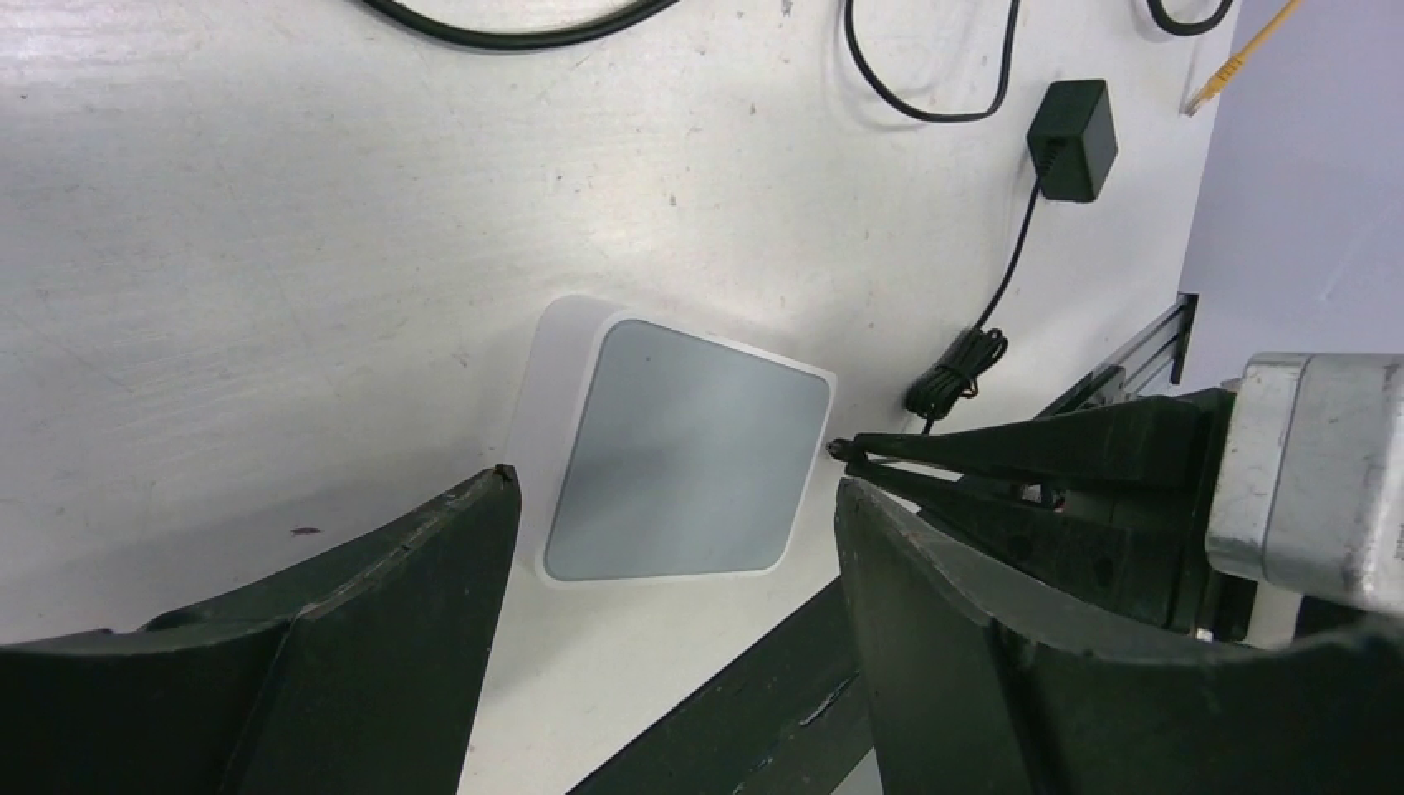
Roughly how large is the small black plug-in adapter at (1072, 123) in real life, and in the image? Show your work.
True span: about 5.4 cm
Edge pixels: (1072, 81), (1072, 201)
Span in pixels = 201 - 81 = 120 px
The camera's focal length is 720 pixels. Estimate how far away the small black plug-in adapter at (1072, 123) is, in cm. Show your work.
Distance from the camera = focal length * true span / span in pixels = 720 * 5.4 / 120 = 32.4 cm
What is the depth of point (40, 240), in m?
0.11
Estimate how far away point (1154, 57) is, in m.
0.44
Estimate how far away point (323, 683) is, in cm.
7.6
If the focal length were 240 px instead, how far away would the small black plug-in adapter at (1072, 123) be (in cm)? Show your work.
Distance from the camera = focal length * true span / span in pixels = 240 * 5.4 / 120 = 10.8 cm
